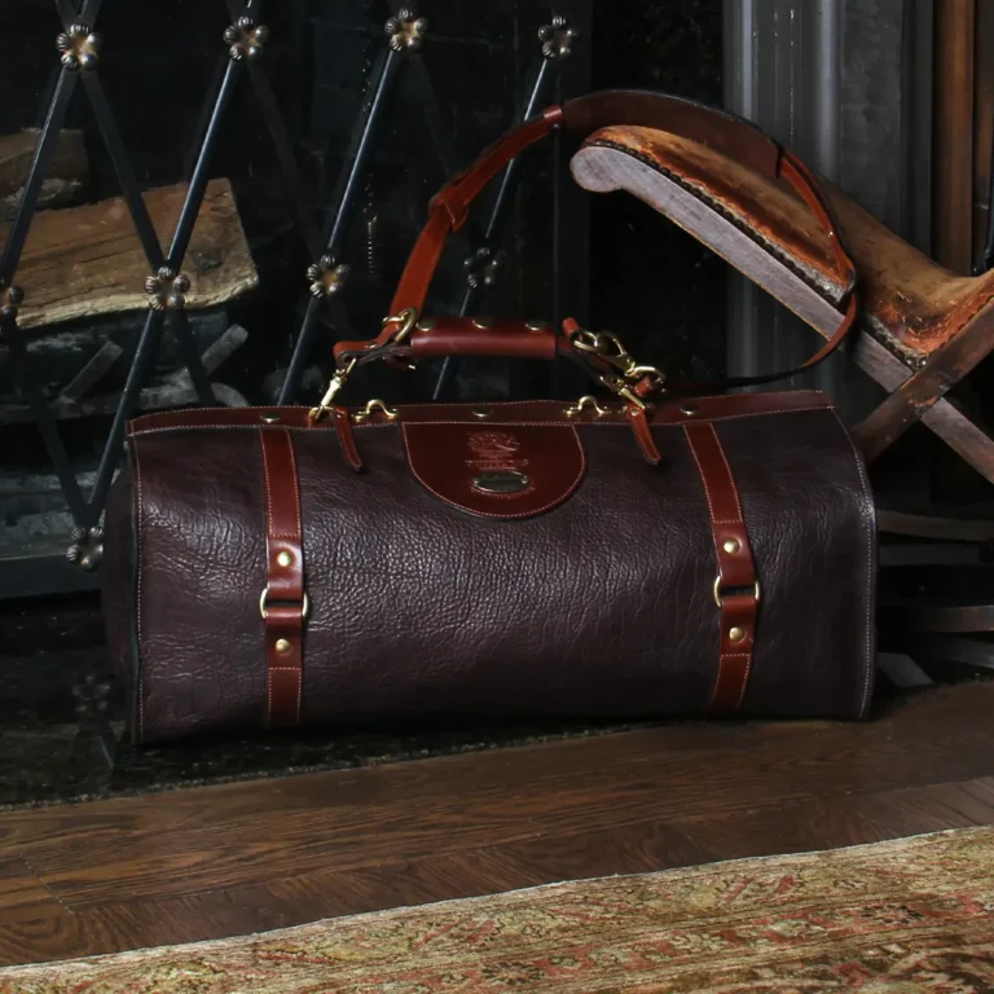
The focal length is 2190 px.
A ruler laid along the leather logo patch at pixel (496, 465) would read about 0.4 feet.
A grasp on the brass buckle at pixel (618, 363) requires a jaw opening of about 0.1 feet.
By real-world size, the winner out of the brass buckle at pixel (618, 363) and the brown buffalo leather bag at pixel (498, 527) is the brown buffalo leather bag.
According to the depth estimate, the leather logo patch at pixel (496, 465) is 5.2 feet from the camera.
